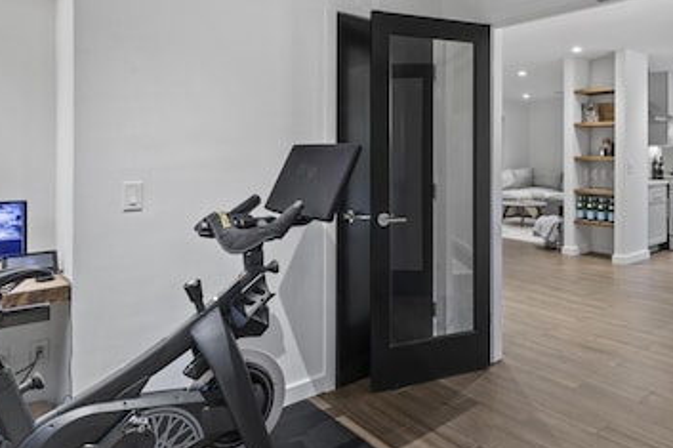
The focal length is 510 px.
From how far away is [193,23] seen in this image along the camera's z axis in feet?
8.01

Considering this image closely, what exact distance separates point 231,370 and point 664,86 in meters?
7.97

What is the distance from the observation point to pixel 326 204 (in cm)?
205

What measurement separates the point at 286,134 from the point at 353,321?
121 cm

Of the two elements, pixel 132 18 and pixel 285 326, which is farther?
pixel 285 326

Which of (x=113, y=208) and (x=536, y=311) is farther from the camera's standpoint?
(x=536, y=311)

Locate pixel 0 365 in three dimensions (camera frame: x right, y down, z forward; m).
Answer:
(-1.04, 0.43, 1.82)

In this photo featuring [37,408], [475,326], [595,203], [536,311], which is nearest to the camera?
[37,408]

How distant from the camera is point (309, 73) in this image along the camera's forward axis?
2.80 meters

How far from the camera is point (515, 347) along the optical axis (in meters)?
3.60

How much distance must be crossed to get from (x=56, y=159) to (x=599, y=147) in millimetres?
6523

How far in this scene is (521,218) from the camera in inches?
373

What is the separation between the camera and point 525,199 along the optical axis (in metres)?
8.72

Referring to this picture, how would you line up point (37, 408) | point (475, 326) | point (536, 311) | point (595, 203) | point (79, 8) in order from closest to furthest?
point (79, 8) → point (37, 408) → point (475, 326) → point (536, 311) → point (595, 203)

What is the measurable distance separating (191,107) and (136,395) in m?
1.26

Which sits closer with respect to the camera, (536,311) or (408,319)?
(408,319)

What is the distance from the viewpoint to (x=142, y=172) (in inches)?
95.0

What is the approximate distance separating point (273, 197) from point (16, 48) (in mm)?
1458

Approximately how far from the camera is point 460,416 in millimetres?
2732

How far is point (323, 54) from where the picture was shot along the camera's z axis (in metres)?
2.82

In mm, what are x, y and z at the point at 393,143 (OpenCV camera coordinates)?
(356, -487, 2999)

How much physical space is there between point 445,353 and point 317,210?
5.11 ft

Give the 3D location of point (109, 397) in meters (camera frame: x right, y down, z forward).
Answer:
(-0.75, 0.57, 1.91)
